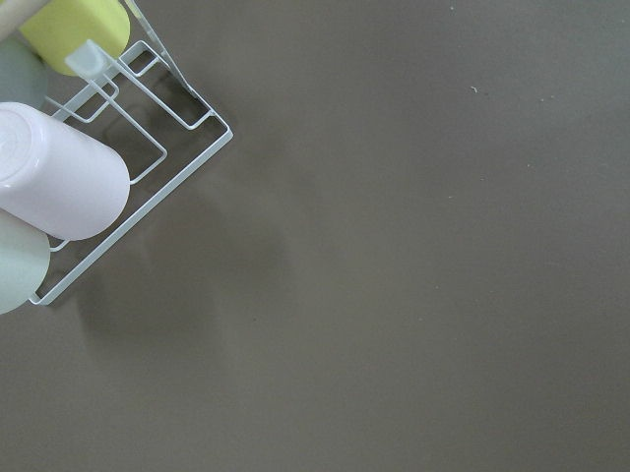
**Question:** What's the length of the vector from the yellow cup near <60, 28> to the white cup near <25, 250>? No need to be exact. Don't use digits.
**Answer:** sixteen centimetres

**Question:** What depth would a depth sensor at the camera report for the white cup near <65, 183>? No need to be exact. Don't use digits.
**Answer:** twenty-seven centimetres

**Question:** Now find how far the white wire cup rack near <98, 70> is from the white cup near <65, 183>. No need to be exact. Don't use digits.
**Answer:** seven centimetres

